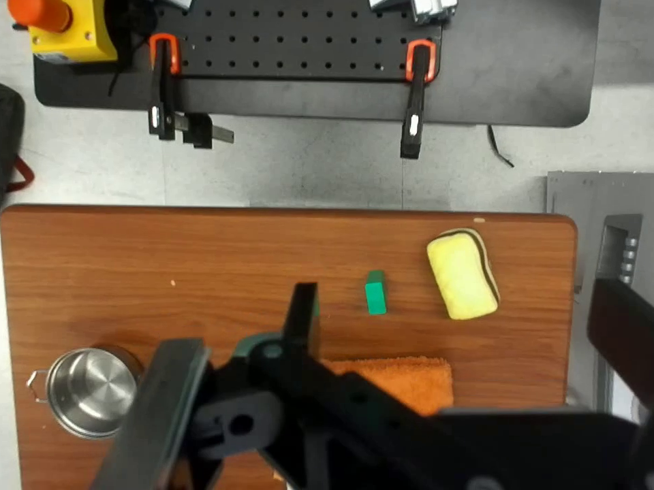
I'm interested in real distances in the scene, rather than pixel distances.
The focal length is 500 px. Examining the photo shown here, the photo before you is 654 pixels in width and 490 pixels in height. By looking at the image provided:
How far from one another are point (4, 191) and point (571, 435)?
1.494 meters

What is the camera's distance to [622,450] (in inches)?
3.24

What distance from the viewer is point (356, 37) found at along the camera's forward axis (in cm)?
50.6

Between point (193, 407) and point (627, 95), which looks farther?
point (627, 95)

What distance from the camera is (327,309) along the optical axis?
513mm

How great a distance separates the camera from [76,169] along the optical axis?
1.346 metres

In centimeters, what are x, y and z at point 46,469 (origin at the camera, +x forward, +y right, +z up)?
(59.1, -31.3, -25.3)

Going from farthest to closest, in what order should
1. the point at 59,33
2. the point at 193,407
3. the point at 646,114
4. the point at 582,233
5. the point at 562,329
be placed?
1. the point at 646,114
2. the point at 582,233
3. the point at 59,33
4. the point at 562,329
5. the point at 193,407

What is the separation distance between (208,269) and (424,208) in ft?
2.531

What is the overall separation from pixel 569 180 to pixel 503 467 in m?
0.995

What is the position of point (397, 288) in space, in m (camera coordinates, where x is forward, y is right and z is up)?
(0.499, 0.071, -0.044)

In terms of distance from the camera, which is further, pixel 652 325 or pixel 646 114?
pixel 646 114

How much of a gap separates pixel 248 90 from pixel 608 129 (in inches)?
36.40

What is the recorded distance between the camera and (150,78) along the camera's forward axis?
0.561 metres

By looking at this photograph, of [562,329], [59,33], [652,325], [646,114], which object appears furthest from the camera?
[646,114]

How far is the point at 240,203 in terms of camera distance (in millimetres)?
1285

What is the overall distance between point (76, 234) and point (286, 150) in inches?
29.99

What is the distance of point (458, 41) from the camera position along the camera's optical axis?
49.5cm

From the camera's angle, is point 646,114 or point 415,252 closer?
point 415,252

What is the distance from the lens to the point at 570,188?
0.942m

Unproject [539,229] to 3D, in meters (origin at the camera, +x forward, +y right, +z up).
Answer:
(0.460, 0.202, 0.015)

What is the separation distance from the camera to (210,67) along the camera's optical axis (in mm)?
539

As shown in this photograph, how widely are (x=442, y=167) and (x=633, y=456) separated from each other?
1156mm
